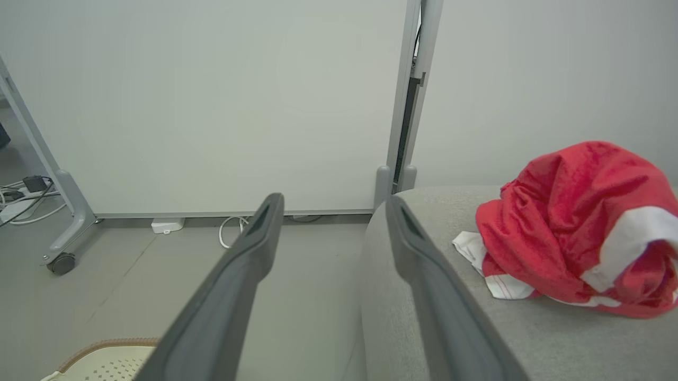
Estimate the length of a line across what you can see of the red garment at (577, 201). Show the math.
True size ≈ 14.8 cm
Opposite edges: (577, 144), (577, 303)
Apparent size = 303 − 144 = 159 px
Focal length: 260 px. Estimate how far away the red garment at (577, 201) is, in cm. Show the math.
Distance = focal length × true size / apparent size = 260 × 14.8 / 159 = 24.2 cm
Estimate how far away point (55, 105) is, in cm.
62.5
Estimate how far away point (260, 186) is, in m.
0.789
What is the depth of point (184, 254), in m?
0.787
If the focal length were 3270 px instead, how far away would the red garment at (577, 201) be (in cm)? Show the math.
Distance = focal length × true size / apparent size = 3270 × 14.8 / 159 = 304.4 cm
